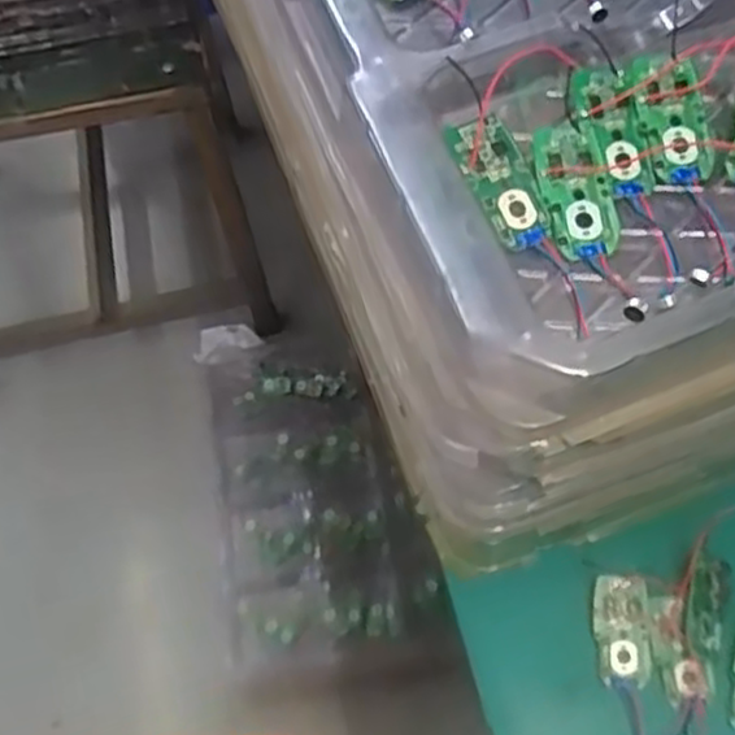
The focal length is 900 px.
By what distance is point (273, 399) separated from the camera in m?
1.127

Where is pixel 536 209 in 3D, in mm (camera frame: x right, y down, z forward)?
(47, -43, 244)

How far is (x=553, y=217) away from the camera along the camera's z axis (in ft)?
0.796

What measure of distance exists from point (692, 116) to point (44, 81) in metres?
0.810

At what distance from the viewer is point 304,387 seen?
1122mm

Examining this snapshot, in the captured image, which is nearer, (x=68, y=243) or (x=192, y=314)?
(x=192, y=314)

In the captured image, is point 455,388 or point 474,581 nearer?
point 455,388

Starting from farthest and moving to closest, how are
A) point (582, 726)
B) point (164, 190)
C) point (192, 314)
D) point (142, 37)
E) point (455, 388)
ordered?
point (164, 190) > point (192, 314) > point (142, 37) > point (582, 726) > point (455, 388)

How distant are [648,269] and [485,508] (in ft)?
0.334

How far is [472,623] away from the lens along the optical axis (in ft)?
1.075

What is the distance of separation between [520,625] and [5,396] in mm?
1094

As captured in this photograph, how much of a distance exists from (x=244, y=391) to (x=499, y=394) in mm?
932

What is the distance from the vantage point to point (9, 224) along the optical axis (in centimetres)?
151.7

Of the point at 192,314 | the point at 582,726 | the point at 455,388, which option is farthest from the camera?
the point at 192,314

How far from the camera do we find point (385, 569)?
100.2 cm

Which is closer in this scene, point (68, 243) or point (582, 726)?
point (582, 726)

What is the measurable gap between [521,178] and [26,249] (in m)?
1.403

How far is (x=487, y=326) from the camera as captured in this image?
8.69 inches

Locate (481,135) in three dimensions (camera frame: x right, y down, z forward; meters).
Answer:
(0.032, -0.064, 0.248)

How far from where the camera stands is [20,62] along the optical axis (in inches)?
35.32

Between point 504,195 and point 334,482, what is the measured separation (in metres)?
0.843

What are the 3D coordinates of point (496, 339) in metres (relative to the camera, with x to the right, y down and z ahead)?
(0.032, -0.007, 0.222)

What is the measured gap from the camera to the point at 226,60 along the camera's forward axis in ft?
5.151
